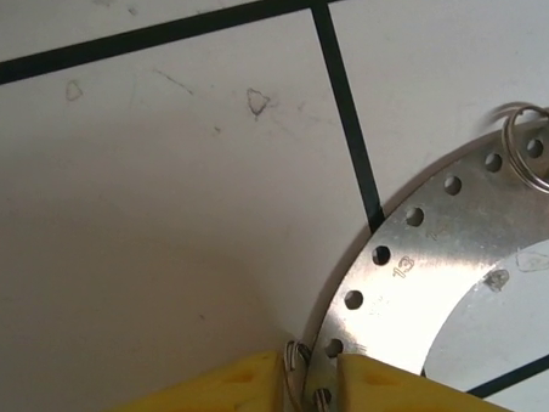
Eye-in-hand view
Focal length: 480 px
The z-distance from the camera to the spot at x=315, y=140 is 10.2 cm.
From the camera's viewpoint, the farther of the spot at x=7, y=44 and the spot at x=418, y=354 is the spot at x=418, y=354.
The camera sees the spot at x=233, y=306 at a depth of 10.3 cm.
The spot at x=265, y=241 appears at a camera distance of 10.3 cm.
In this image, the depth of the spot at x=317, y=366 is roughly 10.6 cm.
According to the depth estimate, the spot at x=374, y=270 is 10.7 cm from the camera.
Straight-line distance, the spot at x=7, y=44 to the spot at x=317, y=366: 8.9 cm.
